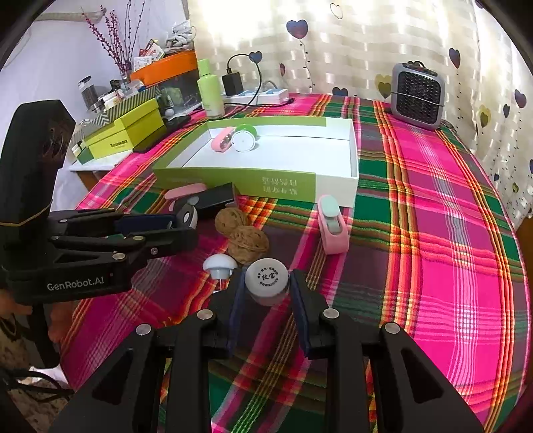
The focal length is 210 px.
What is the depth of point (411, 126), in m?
0.31
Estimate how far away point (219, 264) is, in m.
0.14
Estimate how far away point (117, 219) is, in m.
0.14
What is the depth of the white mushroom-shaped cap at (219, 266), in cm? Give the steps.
Physical span ≈ 2.0 cm
Edge pixels: (210, 276), (230, 256)
Span in pixels = √((230 - 210)² + (276 - 256)²) = 28 px
Depth = focal length × physical span / span in pixels = 210 × 2.0 / 28 = 15.0 cm
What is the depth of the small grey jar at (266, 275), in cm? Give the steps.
Physical span ≈ 2.9 cm
Edge pixels: (261, 305), (270, 258)
Span in pixels = √((270 - 261)² + (305 - 258)²) = 48 px
Depth = focal length × physical span / span in pixels = 210 × 2.9 / 48 = 12.7 cm
